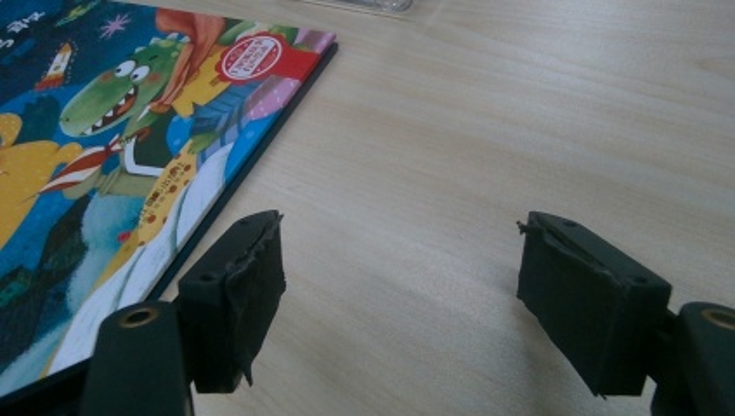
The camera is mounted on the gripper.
- how about the spot at pixel (713,54), is it farther than 7 centimeters from the camera
- Yes.
- How much distance lies between the book at (111,130) and the spot at pixel (713,54), point to point (centimeters)? A rough figure will do.
- The distance separating the book at (111,130) and the spot at pixel (713,54) is roughly 27 centimeters.
- If I'm looking through this camera, how far away is the spot at pixel (279,153) (centimeters)? A rough figure will do.
- In this image, the depth of the spot at pixel (279,153) is roughly 16 centimeters.
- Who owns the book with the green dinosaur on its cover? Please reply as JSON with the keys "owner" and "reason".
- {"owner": null, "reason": "The photo can't show who owns the book."}
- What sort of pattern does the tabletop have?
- Pale wood grain
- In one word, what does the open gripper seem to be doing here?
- Reaching
- Need depth of the book at (111,130) from the camera. Give it in centimeters. A rough figure will do.
- The range from the camera to the book at (111,130) is 19 centimeters.
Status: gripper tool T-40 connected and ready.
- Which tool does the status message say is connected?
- Gripper tool T-40
